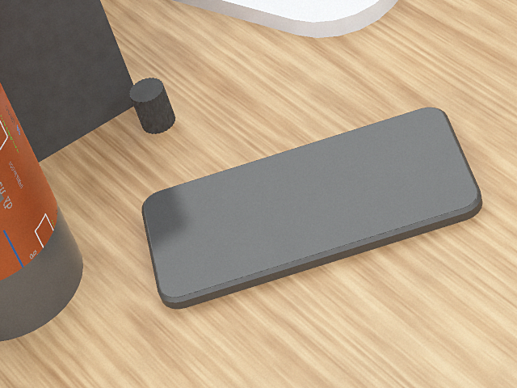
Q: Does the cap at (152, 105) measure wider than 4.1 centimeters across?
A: No.
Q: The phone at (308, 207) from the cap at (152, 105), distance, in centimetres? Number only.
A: 11.4
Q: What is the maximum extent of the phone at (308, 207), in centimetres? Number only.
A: 16.1
